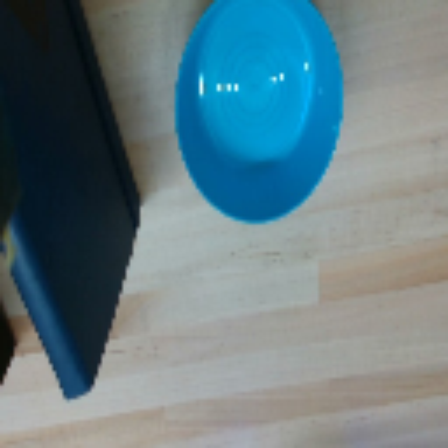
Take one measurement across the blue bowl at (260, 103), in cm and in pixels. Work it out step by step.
True size: about 11.6 cm
Opposite edges: (176, 112), (341, 112)
Size in the image = 341 - 176 = 165 px
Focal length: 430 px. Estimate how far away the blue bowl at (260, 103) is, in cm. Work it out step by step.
Distance = focal length * true size / size in the image = 430 * 11.6 / 165 = 30.2 cm
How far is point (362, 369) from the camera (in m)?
0.425
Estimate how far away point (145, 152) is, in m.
0.346
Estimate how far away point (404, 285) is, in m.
0.392
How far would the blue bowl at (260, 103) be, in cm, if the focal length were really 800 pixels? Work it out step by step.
Distance = focal length * true size / size in the image = 800 * 11.6 / 165 = 56.2 cm
